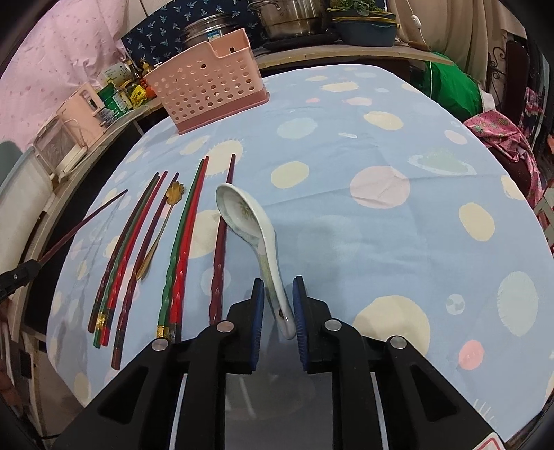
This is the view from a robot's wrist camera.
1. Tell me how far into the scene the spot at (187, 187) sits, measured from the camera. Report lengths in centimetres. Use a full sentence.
From where the picture was taken, the spot at (187, 187) is about 22.8 centimetres away.
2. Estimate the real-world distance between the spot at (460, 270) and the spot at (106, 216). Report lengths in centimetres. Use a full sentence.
The direct distance between the spot at (460, 270) and the spot at (106, 216) works out to 43.8 centimetres.
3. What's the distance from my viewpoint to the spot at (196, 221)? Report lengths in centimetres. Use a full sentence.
The spot at (196, 221) lies at roughly 18.8 centimetres from the camera.
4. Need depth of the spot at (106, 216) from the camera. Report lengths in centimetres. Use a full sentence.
The distance from the camera to the spot at (106, 216) is 27.0 centimetres.
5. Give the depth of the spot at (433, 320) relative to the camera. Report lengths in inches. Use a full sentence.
From the lens, the spot at (433, 320) is about 3.5 inches away.
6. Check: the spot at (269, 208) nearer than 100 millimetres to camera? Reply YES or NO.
NO.
